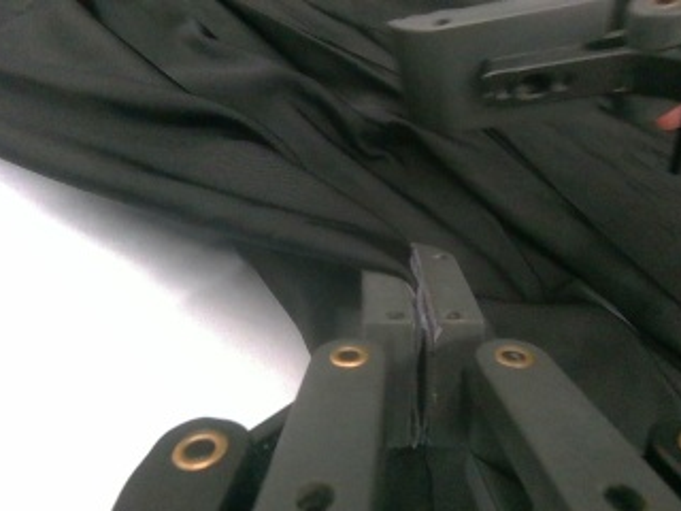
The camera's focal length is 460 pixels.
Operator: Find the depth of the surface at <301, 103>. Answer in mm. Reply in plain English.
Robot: Approximately 197 mm.
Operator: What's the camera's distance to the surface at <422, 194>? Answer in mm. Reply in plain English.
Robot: It's roughly 188 mm from the lens.
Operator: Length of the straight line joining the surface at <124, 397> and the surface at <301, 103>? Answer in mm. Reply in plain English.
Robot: approx 131 mm
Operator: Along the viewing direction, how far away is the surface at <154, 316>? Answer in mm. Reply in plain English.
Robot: Roughly 143 mm.
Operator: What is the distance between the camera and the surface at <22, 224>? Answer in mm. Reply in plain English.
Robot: 149 mm from the camera.
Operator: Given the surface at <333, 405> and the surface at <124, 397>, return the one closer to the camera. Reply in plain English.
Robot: The surface at <333, 405> sits closer.
